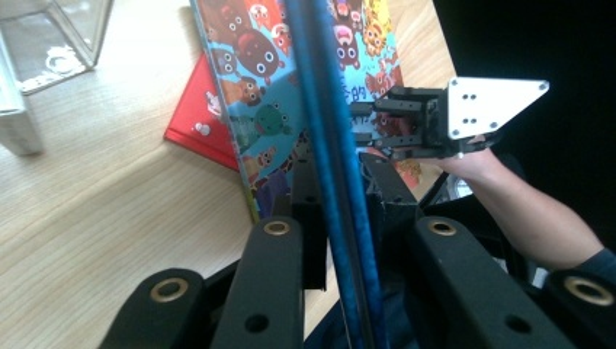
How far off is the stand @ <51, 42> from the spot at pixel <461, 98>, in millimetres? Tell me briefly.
Somewhere around 326 mm.
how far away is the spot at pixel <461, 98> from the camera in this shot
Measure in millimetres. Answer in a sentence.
I'd estimate 282 mm.
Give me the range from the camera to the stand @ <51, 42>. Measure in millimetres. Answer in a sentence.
That's 223 mm.
